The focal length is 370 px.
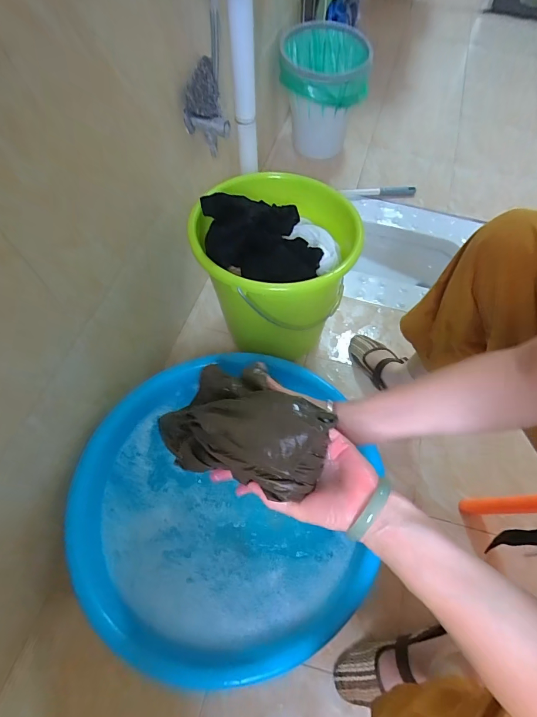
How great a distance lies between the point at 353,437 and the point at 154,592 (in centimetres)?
39.5

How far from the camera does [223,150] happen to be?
904mm

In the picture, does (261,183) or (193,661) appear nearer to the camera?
(193,661)

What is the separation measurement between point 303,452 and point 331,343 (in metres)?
0.613

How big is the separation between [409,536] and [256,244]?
503 millimetres

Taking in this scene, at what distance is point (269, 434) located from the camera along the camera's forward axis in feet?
1.144

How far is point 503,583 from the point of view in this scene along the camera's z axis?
9.87 inches

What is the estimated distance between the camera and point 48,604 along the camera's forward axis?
0.668 metres

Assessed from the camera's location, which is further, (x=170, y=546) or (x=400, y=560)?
(x=170, y=546)

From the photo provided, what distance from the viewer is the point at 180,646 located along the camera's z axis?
1.619 feet

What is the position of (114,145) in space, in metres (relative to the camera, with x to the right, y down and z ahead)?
(-0.220, -0.305, 0.576)

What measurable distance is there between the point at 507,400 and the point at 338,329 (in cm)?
63.1

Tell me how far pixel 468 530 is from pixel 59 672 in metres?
0.772

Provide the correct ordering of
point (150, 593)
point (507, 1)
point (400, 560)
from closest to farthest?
point (400, 560)
point (150, 593)
point (507, 1)

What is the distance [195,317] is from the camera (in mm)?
963

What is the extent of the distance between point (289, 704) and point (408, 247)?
117.0 centimetres

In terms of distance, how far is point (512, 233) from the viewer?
422mm

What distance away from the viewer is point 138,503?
62.3 centimetres

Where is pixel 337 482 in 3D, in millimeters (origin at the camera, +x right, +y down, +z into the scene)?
(69, 123, 352)

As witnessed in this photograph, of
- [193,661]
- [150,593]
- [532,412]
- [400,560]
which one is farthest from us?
[150,593]

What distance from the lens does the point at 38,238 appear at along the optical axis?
484mm

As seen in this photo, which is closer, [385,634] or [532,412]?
[532,412]

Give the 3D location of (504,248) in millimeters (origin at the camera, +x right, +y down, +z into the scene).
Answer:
(281, -129, 427)
